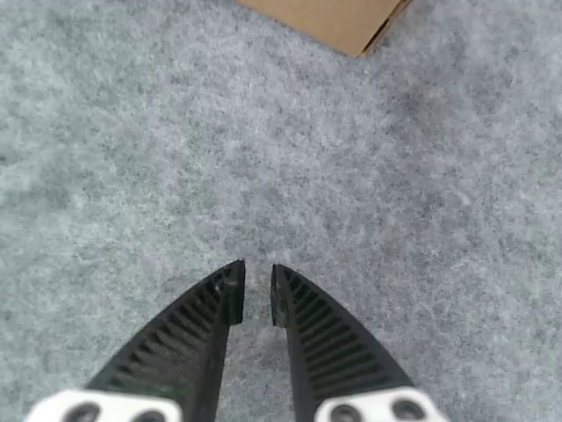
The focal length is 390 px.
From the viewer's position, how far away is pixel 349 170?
147 millimetres

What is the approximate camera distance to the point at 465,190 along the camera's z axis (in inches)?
6.06

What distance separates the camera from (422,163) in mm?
152

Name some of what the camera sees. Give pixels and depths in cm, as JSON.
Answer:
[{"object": "box", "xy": [333, 22], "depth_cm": 13.8}]

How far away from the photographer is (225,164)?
0.141 meters

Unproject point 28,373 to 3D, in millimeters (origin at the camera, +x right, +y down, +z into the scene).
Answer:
(-84, 52, 127)

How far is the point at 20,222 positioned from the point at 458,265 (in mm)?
155

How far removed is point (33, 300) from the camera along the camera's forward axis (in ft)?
0.423

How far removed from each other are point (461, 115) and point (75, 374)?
16.6 centimetres

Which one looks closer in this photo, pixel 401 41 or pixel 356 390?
pixel 356 390

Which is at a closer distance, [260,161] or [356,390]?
[356,390]

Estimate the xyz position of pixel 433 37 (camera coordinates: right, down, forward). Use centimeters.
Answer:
(5.7, -6.8, 15.6)

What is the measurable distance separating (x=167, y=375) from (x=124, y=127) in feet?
0.293

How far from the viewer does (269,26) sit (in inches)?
5.80

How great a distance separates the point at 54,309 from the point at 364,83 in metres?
0.134

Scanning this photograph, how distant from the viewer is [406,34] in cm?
15.4

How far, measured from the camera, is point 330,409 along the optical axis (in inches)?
2.87
